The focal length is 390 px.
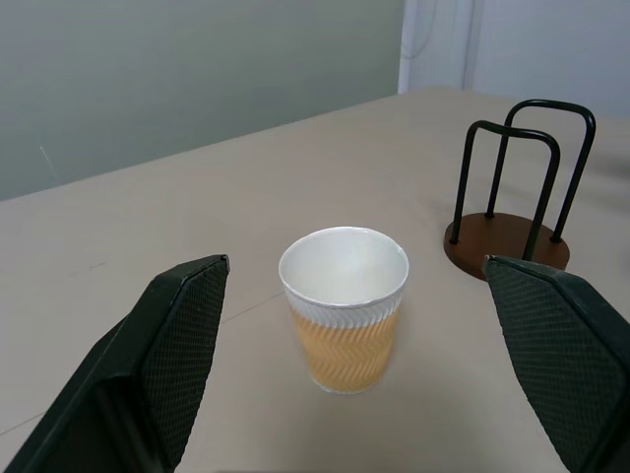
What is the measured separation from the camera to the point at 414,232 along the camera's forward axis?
38.3 cm

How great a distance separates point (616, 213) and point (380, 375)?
310mm

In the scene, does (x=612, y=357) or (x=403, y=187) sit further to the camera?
(x=403, y=187)

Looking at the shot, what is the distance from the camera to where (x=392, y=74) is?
104.8cm

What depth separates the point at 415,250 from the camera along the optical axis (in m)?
0.36

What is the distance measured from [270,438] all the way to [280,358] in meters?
0.06

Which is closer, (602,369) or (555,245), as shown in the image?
(602,369)

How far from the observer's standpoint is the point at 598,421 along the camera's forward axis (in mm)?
64

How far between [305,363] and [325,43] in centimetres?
83.5

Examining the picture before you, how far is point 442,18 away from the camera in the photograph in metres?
0.95

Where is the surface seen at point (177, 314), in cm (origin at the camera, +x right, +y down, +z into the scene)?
(-2.5, 1.4, 7.0)

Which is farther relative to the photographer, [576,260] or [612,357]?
[576,260]

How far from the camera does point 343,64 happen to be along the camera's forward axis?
0.95 metres

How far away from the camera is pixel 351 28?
3.028 feet

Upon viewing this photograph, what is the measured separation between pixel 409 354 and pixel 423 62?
0.97 metres

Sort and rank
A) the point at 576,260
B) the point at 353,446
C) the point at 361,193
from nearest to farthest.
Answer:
the point at 353,446 → the point at 576,260 → the point at 361,193

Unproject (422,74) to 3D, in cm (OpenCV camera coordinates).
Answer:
(29.0, -44.4, 104.8)

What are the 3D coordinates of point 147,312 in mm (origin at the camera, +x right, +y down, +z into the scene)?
(-30, 13, 68)

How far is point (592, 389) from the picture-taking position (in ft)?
0.21

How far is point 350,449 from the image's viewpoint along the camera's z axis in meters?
0.21

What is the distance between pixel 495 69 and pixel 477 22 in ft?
0.39

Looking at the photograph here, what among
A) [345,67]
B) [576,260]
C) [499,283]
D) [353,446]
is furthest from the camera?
[345,67]

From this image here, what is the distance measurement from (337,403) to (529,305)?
180 millimetres
